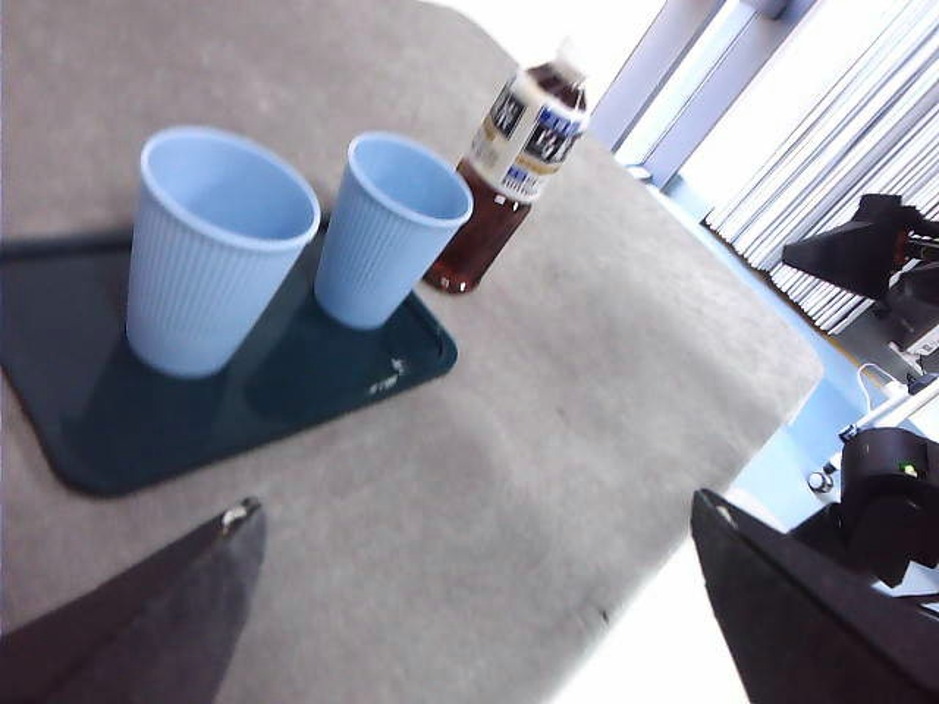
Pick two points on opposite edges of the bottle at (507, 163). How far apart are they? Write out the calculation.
True size ≈ 20.0 cm
Edges: (429, 281), (576, 60)
Apparent size = √((576 − 429)² + (281 − 60)²) = 265 px
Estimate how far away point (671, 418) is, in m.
0.600
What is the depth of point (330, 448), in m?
0.391
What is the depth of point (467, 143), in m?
0.780
